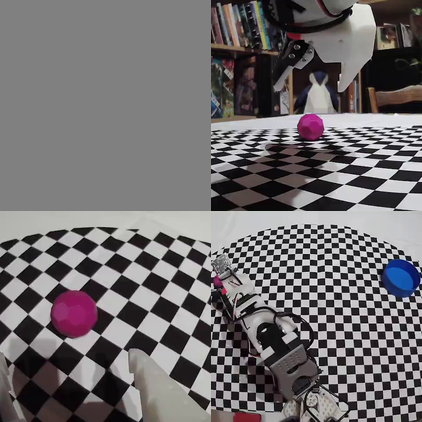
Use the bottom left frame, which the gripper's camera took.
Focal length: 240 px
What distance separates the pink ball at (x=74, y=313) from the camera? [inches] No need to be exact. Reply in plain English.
The pink ball at (x=74, y=313) sits 6 inches from the camera.
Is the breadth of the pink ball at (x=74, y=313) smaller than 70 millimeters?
yes
